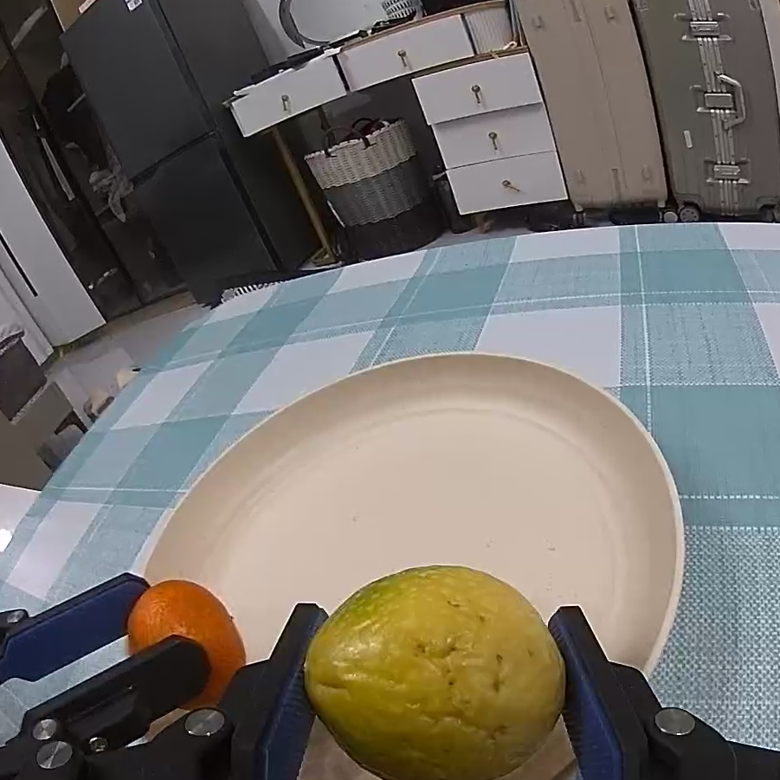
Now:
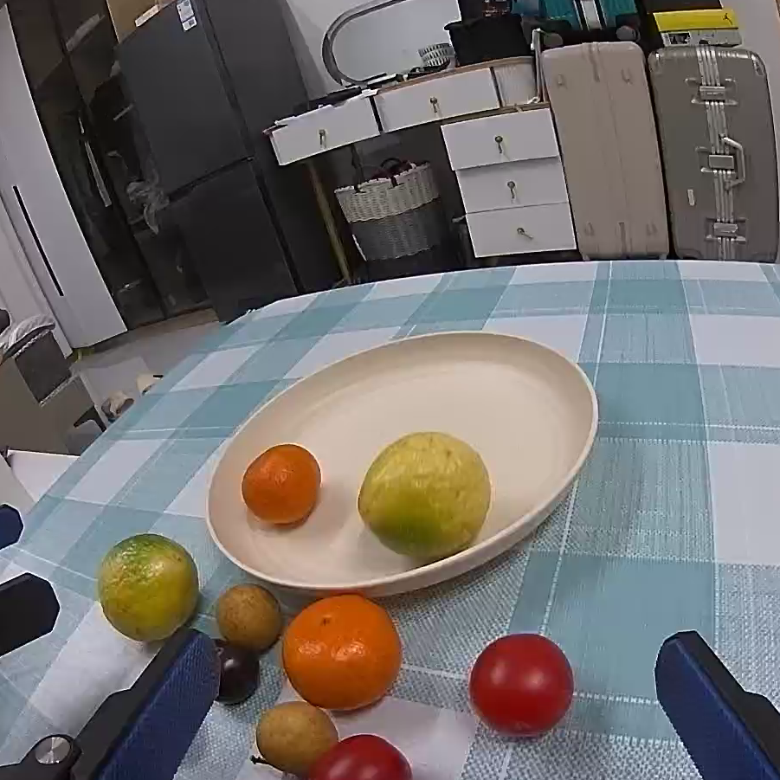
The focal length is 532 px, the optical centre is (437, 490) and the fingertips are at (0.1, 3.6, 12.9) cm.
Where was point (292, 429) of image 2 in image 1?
[241, 502]
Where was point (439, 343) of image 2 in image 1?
[425, 370]
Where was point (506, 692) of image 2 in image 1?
out of view
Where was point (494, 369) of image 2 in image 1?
[504, 406]
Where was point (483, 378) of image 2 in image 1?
[491, 420]
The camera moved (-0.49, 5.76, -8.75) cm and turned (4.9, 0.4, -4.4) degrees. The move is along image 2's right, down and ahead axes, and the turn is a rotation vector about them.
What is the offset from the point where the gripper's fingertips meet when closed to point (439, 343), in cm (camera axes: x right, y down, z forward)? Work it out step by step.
Same point in image 1: (425, 370)
Lens distortion: small
Corrected for the turn = (425, 370) rotated by (-4.9, -0.4, 4.4) degrees = (429, 416)
Shift in y = 416 - 343 = 73 px
Pixels from centre = 416 - 490 = -74 px
Depth = (focal length × move down - pixels from centre × move ahead) / shift = (532 × 5.76 - (-74) × (-8.75)) / 73 = (3064.32 - 647.5) / 73 = 2416.82 / 73 = 33.1 cm
Right of the camera ≈ 0.1 cm
Down from the camera ≈ -9.4 cm
From the fingertips = (right, down, depth) - fingertips = (0.1, -9.4, 33.1) - (0.1, 3.6, 12.9) = (0.0, -13.0, 20.2) cm
If I closed now, would that point be between the fingertips? no
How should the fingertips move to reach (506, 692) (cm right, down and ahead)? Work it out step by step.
Same point in image 1: out of view, so can't triangulate
Depth by eye ≈ 14.0 cm
Right of the camera ≈ 1.9 cm
Down from the camera ≈ 5.6 cm
From the fingertips = (right, down, depth) - fingertips = (1.9, 5.6, 14.0) - (0.1, 3.6, 12.9) = (1.8, 2.0, 1.1) cm
If I closed now, would that point be between the fingertips? no
